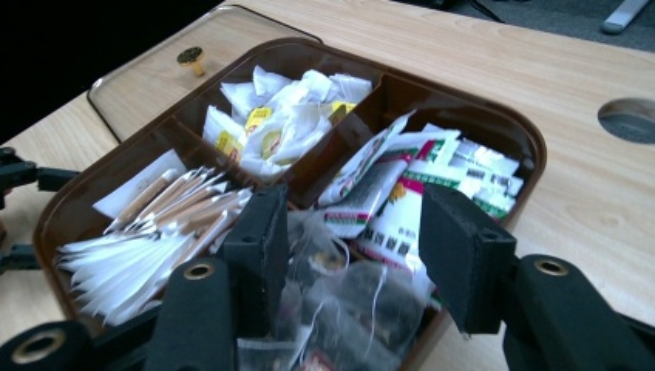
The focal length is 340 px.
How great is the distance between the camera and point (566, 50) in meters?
0.31

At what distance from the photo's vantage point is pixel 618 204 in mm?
215

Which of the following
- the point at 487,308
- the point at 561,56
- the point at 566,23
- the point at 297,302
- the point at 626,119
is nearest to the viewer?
the point at 487,308

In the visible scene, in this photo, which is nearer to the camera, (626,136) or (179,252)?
(179,252)

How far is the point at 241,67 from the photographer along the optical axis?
11.69 inches

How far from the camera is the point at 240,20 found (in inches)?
18.64

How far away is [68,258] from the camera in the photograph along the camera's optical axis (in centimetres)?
21.6

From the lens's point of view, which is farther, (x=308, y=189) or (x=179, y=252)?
(x=308, y=189)

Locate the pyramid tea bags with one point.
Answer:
(348,309)

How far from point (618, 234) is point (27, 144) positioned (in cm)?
58.3

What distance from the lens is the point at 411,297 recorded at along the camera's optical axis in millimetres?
156

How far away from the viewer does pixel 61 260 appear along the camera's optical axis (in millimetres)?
215

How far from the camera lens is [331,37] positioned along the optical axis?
0.40 m

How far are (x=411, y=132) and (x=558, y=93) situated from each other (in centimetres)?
13.2

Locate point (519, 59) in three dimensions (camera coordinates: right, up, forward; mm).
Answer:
(181, 118, 313)

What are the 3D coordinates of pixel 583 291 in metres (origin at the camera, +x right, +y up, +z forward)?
(0.046, -0.019, 0.059)

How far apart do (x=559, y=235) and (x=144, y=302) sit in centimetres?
25.2

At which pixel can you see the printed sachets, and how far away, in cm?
(402, 201), 20.1 cm

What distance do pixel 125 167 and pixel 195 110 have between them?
0.232ft
